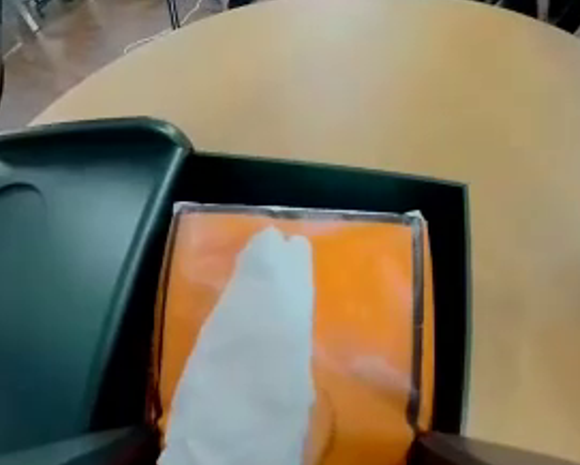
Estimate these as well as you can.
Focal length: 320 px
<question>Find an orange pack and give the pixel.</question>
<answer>[343, 361]</answer>
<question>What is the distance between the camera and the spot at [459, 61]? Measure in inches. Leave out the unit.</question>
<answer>9.9</answer>
